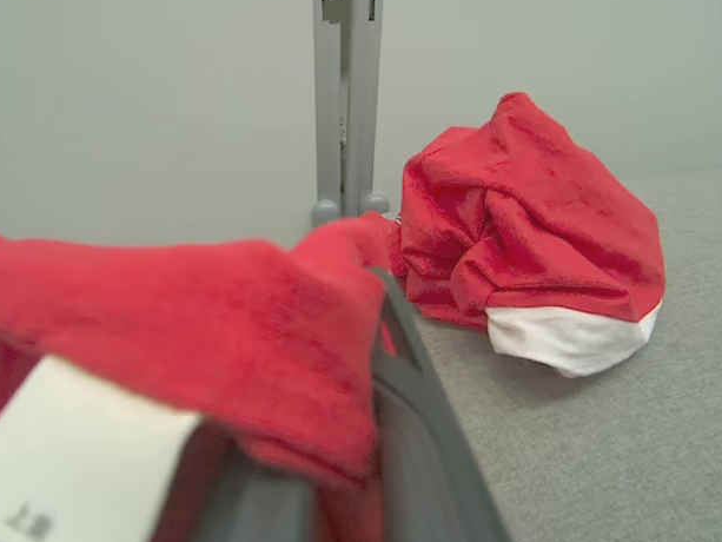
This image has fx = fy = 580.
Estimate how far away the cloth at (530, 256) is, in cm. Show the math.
True span ≈ 15.6 cm
Edge pixels: (424, 149), (629, 355)
Span in pixels = √((629 − 424)² + (355 − 149)²) = 291 px
Depth = focal length × true span ÷ span in pixels = 580 × 15.6 ÷ 291 = 31.1 cm
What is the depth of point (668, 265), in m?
0.390
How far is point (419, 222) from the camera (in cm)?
33.5
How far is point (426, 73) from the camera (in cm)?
72.5
